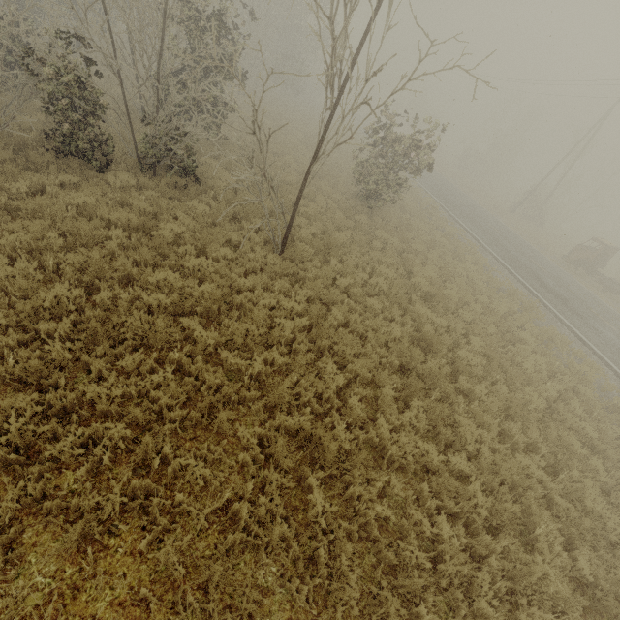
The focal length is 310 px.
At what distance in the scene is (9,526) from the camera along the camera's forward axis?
3625 millimetres

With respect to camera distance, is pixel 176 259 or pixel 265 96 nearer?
pixel 176 259

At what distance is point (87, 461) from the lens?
433cm

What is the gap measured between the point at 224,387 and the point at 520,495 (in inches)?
249

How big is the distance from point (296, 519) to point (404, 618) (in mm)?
1758

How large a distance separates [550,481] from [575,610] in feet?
9.64

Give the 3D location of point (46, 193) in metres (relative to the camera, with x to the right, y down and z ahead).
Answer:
(-6.79, -3.02, 8.01)

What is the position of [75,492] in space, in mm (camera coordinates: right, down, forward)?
(-3073, 2388, 4055)

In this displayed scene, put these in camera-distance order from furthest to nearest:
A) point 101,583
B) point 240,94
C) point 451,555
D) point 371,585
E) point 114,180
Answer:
point 240,94
point 114,180
point 451,555
point 371,585
point 101,583

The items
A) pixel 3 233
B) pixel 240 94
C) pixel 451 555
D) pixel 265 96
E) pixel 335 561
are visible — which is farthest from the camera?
pixel 265 96

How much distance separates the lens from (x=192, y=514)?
4.32 m

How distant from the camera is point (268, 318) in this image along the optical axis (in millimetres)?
7855

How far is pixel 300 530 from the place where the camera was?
4.64 metres

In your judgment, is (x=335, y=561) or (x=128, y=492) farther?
(x=335, y=561)

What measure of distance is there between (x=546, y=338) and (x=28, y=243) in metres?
15.8

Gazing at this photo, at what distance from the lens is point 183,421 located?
5.21m

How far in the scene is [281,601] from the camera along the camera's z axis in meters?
3.98

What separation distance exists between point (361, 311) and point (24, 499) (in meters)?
7.70

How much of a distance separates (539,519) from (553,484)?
129 cm

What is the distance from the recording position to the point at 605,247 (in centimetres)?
2125

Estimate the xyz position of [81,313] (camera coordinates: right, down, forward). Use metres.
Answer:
(-4.13, 0.06, 5.61)

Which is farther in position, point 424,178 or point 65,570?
point 424,178
